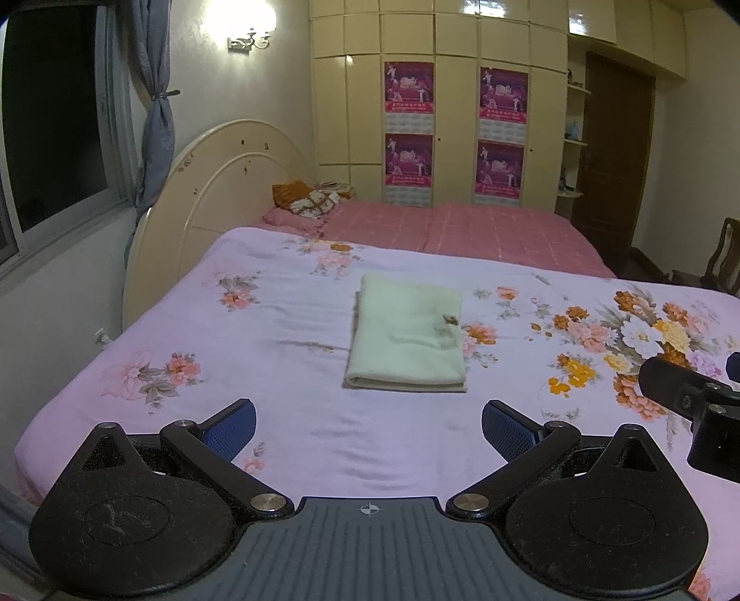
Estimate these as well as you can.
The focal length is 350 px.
In this shot, the vertical image direction of the cream headboard located at (x=222, y=178) with respect to the pale green small garment located at (x=407, y=345) is up.
Which way the pale green small garment located at (x=407, y=345) moves to reach the cream headboard located at (x=222, y=178), left or right in the image: left.
the pale green small garment located at (x=407, y=345) is the destination; in depth from the camera, the cream headboard located at (x=222, y=178) goes closer
